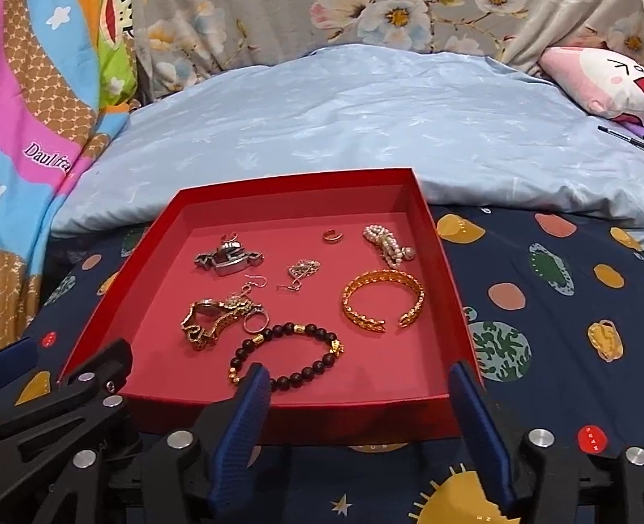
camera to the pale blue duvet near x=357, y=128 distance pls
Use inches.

18.5 inches.

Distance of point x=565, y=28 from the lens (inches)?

26.8 inches.

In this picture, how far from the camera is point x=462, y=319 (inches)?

6.6 inches.

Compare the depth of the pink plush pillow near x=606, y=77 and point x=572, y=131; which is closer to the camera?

Point x=572, y=131.

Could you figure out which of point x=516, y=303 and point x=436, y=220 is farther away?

Point x=436, y=220.

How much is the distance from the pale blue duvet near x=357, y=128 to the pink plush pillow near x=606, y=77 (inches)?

27.6 inches.

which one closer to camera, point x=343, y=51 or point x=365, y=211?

Point x=365, y=211.

